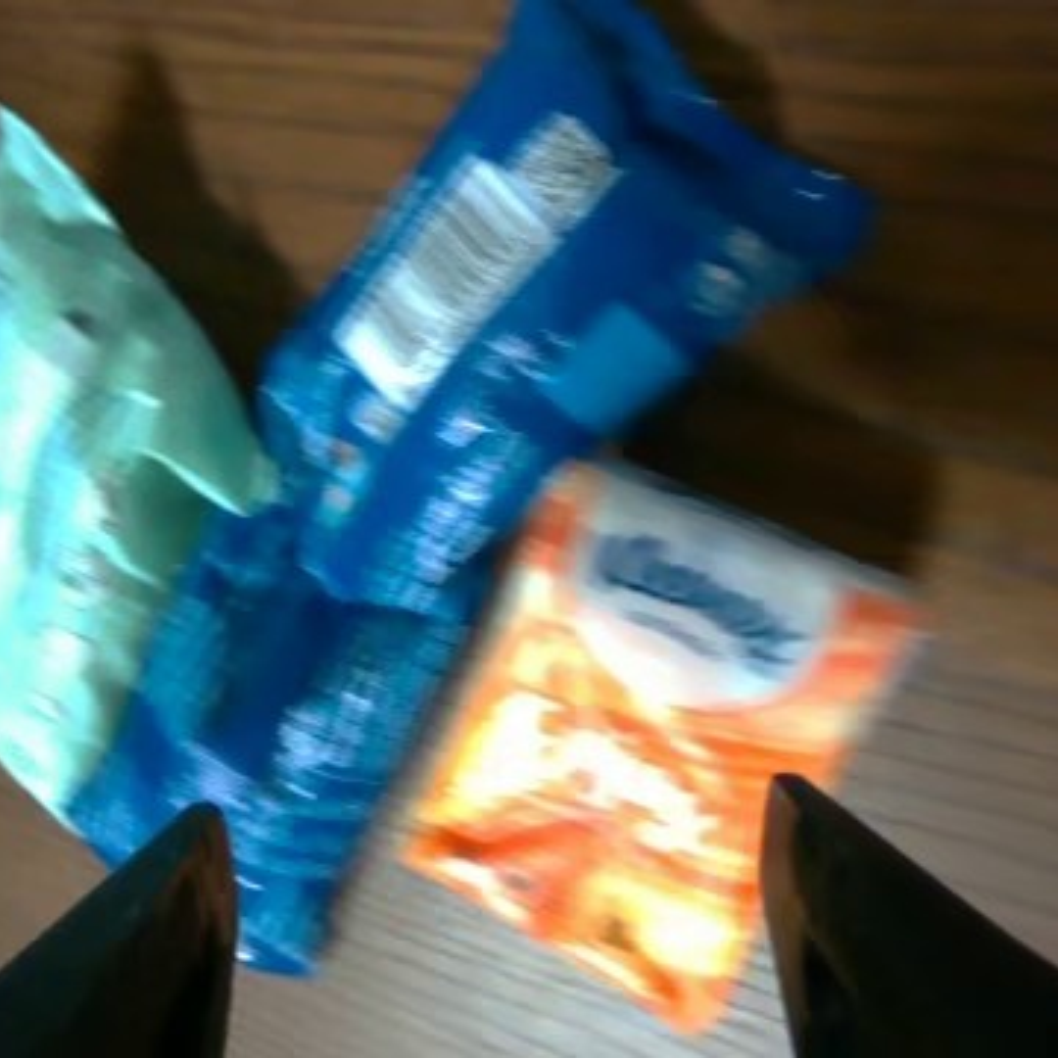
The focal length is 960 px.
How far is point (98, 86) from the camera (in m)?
0.19
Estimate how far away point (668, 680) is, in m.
0.13
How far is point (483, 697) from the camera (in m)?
0.14
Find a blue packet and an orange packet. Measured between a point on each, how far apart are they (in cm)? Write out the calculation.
Blue packet: at (603, 224), depth: about 12.9 cm
Orange packet: at (695, 650), depth: about 12.8 cm
Difference in the image plane: about 5.9 cm
Depth difference = 12.9 - 12.8 = 0.1 cm
Straight-line distance = sqrt(difference in the image plane^2 + depth difference^2) = sqrt(5.9^2 + 0.1^2) = 5.9 cm
